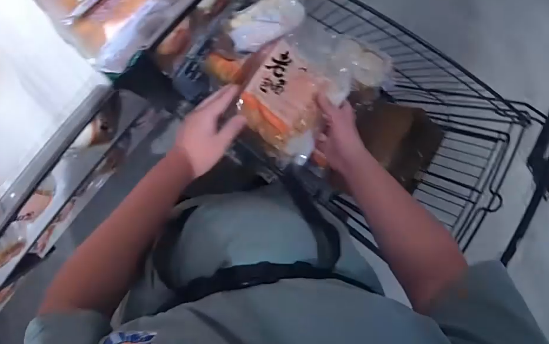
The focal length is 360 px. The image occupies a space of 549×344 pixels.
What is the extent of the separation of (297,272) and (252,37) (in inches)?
19.69

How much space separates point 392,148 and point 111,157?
2.804 ft

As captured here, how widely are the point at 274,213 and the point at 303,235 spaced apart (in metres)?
0.05

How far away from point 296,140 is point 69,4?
0.44 meters

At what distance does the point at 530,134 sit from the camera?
1702 mm

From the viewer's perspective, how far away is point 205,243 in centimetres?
40.9

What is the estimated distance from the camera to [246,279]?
13.82 inches

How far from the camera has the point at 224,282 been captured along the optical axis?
35.3 centimetres

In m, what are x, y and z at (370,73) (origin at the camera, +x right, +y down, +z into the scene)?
(0.227, -0.221, 0.797)

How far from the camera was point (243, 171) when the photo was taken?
5.131 ft

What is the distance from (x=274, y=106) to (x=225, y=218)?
0.895ft

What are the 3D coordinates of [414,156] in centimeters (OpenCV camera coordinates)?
(35.4, -2.9, 86.6)

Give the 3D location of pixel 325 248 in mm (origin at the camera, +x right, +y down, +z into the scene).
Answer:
(61, 91, 419)

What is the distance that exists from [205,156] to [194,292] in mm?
202

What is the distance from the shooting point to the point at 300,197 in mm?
522

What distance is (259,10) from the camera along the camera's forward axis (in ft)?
2.27

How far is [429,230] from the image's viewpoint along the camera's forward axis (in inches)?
17.46

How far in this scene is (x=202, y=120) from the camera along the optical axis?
1.675 feet
